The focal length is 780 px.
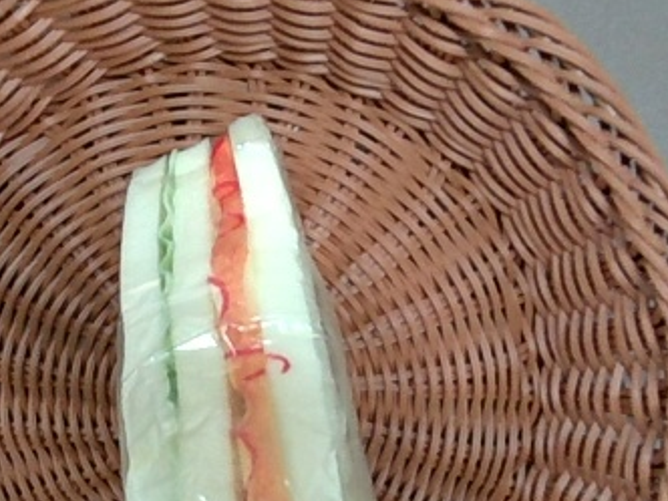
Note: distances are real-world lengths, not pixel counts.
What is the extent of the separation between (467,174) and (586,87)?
0.055m

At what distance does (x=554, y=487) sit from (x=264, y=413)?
0.134 meters

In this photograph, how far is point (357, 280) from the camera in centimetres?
26.0

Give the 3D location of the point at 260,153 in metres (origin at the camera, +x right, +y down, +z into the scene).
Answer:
(-0.019, -0.024, 0.200)

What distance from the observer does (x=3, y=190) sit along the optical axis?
0.255 metres

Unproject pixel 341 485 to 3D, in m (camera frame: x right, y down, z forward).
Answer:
(0.001, 0.050, 0.162)

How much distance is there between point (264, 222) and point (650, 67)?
0.162 m

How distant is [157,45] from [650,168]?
14.9 centimetres

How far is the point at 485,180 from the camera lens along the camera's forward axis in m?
0.257

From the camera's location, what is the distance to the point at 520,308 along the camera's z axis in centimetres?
26.7

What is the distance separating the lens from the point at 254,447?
6.32 inches

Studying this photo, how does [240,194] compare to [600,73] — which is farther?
[600,73]

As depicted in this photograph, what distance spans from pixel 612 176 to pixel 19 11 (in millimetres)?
169

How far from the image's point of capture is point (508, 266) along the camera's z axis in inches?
10.44

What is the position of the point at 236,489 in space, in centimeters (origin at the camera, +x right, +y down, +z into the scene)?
(-2.0, 4.9, 15.6)

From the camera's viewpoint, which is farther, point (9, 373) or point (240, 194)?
point (9, 373)

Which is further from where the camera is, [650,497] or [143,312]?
[650,497]

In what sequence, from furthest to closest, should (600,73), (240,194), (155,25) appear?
(155,25) > (600,73) > (240,194)

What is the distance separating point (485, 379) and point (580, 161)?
7.9 cm

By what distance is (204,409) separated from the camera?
6.45 inches

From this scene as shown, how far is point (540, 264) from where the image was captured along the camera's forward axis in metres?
0.258

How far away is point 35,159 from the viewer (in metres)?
0.255

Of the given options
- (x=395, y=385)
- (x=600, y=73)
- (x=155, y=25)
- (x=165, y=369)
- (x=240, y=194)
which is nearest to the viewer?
(x=165, y=369)
